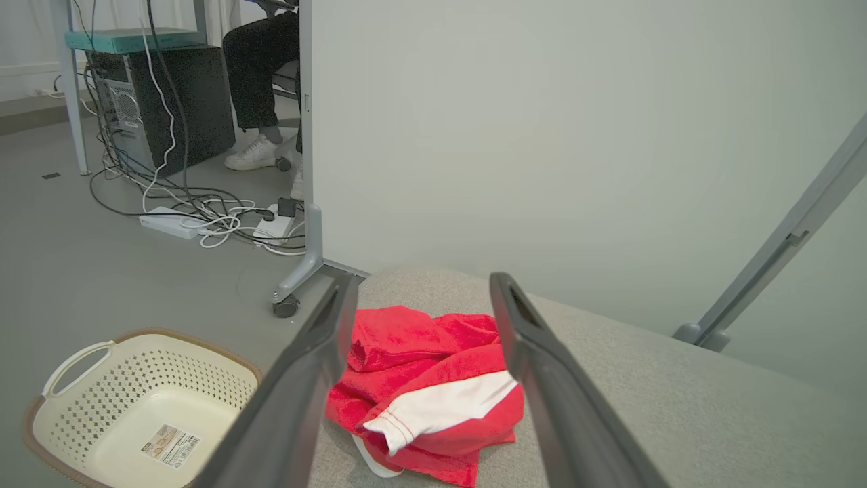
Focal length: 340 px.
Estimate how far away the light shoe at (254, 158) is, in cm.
157.2
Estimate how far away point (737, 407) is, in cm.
37.0
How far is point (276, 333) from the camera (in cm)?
83.3
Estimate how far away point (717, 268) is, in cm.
65.4
